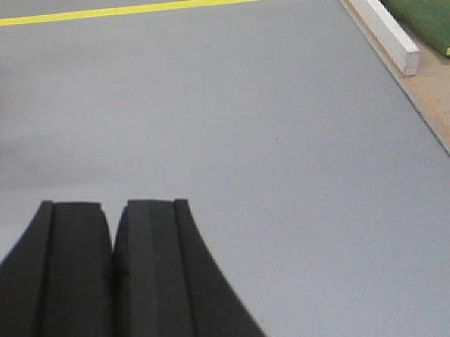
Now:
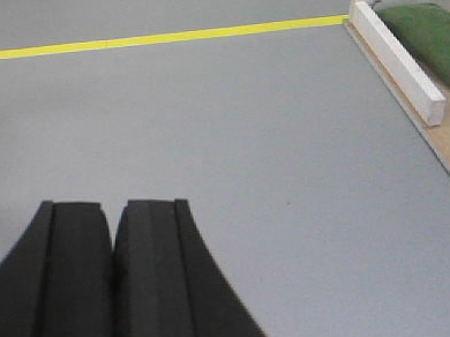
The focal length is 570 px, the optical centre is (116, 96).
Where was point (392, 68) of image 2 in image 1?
[375, 27]
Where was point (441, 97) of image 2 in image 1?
[415, 49]
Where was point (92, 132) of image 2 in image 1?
[103, 83]
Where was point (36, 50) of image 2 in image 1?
[51, 16]
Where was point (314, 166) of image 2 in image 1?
[300, 109]
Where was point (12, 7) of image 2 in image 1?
out of view
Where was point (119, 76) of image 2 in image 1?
[128, 38]
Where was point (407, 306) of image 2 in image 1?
[375, 216]
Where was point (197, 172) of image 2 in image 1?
[197, 115]
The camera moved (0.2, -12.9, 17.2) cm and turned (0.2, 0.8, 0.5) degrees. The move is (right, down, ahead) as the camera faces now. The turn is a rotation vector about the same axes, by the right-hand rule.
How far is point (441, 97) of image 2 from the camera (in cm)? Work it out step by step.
Same point in image 1: (415, 49)
Lens distortion: small
Corrected for the turn = (415, 49) rotated by (-0.2, -0.8, -0.5) degrees = (404, 49)
Disparity in y = 49 - 97 = -48 px
Pixels from centre = 49 - 96 = -47 px
Depth = (focal length * move down - pixels from centre * move ahead) / disparity = (570 * (-12.9) - (-47) * 17.2) / (-48) = (-7353 - (-808.4)) / (-48) = -6544.6 / (-48) = 136.3 cm
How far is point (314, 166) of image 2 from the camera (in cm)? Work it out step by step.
Same point in image 1: (300, 109)
Lens distortion: small
Corrected for the turn = (300, 109) rotated by (-0.2, -0.8, -0.5) degrees = (291, 109)
Disparity in y = 109 - 166 = -57 px
Pixels from centre = 109 - 96 = 13 px
Depth = (focal length * move down - pixels from centre * move ahead) / disparity = (570 * (-12.9) - 13 * 17.2) / (-57) = (-7353 - 223.6) / (-57) = -7576.6 / (-57) = 132.9 cm
